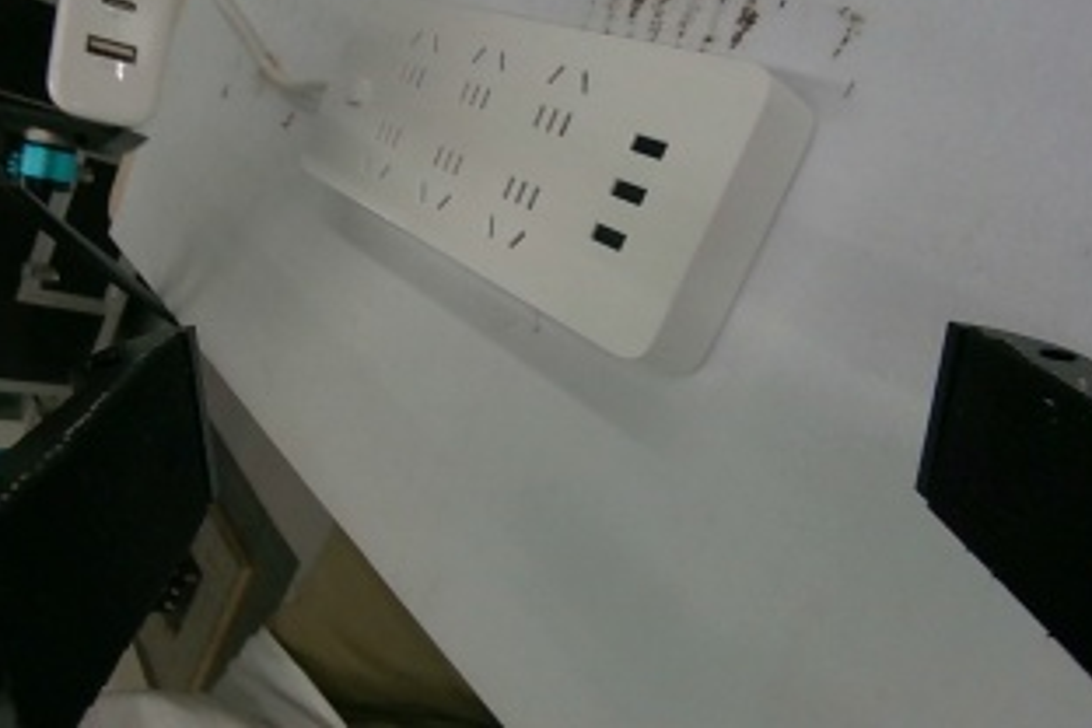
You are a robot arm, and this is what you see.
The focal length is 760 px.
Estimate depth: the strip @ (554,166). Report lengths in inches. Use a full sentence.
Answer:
Along the camera's viewing axis, the strip @ (554,166) is 9.4 in out.
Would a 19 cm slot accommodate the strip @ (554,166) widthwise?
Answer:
Yes
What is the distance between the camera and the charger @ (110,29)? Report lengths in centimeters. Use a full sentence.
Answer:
The distance between the lens and the charger @ (110,29) is 20.1 cm.
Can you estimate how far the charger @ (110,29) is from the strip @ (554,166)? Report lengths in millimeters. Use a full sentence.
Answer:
The real-world distance between the strip @ (554,166) and the charger @ (110,29) is approximately 131 mm.
